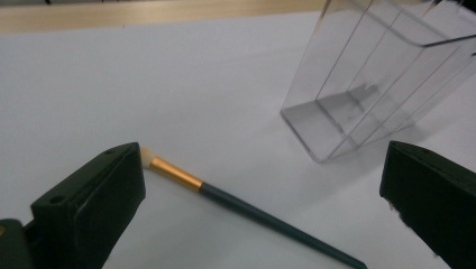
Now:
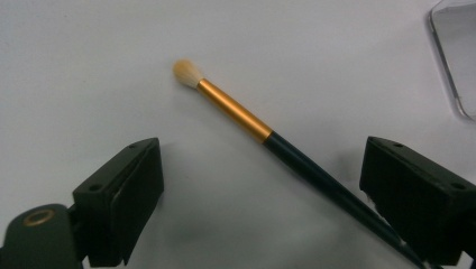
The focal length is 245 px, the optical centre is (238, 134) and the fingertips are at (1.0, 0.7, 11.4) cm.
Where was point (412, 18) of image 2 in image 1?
[273, 115]
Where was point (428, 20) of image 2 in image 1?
[281, 114]
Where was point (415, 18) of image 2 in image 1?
[275, 114]
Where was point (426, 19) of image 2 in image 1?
[280, 114]
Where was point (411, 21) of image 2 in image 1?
[273, 116]
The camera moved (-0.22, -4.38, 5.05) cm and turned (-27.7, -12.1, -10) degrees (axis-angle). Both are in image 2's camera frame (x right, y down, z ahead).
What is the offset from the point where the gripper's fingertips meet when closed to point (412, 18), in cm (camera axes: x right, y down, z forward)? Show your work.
Match in image 1: (273, 115)
Lens distortion: small
Corrected for the turn = (273, 115) rotated by (27.7, 12.1, 10) degrees = (356, -11)
Disparity in x = 356 - 412 = -56 px
Pixels from centre = 356 - 238 = 118 px
Depth = (focal length * move right - pixels from centre * move ahead) / disparity = (245 * (-0.22) - 118 * 5.05) / (-56) = (-53.9 - 595.9) / (-56) = -649.8 / (-56) = 11.6 cm
Right of the camera: about 8.4 cm
Down from the camera: about -5.6 cm
From the fingertips = (right, down, depth) - fingertips = (8.4, -5.6, 11.6) - (1.0, 0.7, 11.4) = (7.4, -6.3, 0.2) cm
Between the fingers? no
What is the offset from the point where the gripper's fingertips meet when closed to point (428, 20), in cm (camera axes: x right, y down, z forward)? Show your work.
Match in image 1: (281, 114)
Lens distortion: small
Corrected for the turn = (281, 114) rotated by (27.7, 12.1, 10) degrees = (367, -12)
Disparity in x = 367 - 428 = -61 px
Pixels from centre = 367 - 238 = 129 px
Depth = (focal length * move right - pixels from centre * move ahead) / disparity = (245 * (-0.22) - 129 * 5.05) / (-61) = (-53.9 - 651.45) / (-61) = -705.35 / (-61) = 11.6 cm
Right of the camera = (x - centre x) * depth / focal length = (428 - 238) * 11.6 / 245 = 9.0 cm
Down from the camera = (y - centre y) * depth / focal length = (20 - 134) * 11.6 / 245 = -5.4 cm
From the fingertips = (right, down, depth) - fingertips = (9.0, -5.4, 11.6) - (1.0, 0.7, 11.4) = (8.0, -6.1, 0.2) cm
Between the fingers? no
